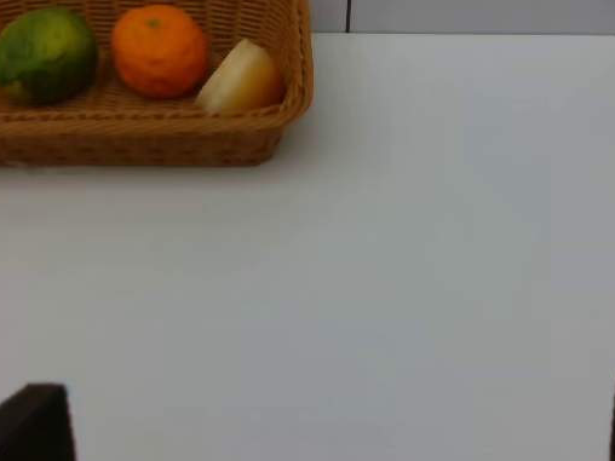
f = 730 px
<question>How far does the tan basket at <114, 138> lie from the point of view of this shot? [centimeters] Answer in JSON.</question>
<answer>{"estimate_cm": 49.7}</answer>
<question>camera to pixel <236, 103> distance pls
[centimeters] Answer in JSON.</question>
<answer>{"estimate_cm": 50.8}</answer>
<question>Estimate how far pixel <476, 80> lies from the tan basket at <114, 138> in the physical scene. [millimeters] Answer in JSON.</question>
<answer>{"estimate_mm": 315}</answer>
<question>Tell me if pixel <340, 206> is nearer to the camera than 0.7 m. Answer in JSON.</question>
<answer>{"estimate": true}</answer>
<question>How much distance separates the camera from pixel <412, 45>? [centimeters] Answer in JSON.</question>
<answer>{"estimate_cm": 66.7}</answer>
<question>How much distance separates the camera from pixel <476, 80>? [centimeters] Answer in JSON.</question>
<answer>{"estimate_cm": 63.1}</answer>
